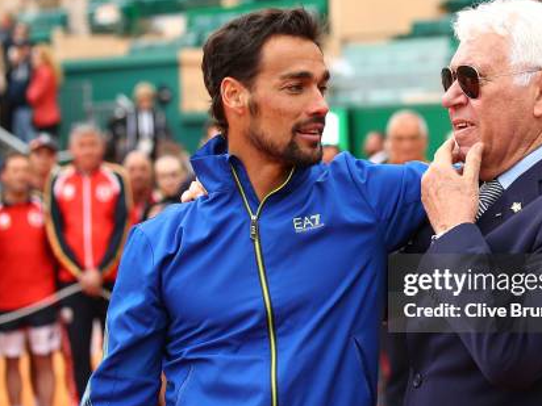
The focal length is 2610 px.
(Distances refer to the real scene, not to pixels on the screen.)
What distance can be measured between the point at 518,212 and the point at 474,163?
20 centimetres

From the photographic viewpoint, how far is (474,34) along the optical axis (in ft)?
20.9

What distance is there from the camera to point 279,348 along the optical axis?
20.7ft

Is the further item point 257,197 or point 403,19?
point 403,19

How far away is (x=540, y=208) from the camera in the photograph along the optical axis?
5940 millimetres

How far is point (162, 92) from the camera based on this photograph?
112 ft

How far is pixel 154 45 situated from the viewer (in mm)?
41636

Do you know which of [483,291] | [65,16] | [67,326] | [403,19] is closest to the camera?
[483,291]

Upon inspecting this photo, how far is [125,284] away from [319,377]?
0.57m

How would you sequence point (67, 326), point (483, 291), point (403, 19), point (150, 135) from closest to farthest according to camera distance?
point (483, 291) → point (67, 326) → point (150, 135) → point (403, 19)

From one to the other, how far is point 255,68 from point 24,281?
39.7 ft

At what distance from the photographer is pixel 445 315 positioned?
5900mm

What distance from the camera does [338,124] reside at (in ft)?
78.2

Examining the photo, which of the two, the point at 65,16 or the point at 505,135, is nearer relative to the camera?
the point at 505,135

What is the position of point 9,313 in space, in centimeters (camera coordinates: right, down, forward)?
(-184, 78, 1841)

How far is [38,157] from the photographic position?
2271 centimetres

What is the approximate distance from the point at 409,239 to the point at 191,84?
29.5 metres

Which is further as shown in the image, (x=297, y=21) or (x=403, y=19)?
(x=403, y=19)

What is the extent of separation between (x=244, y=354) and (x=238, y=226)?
34 cm

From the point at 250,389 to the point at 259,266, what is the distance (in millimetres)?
326

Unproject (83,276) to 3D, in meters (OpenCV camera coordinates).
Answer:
(-1.30, 0.51, 18.09)

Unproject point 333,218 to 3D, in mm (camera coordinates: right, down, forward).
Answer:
(156, 39, 6514)

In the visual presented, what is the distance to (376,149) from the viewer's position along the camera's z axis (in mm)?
23426
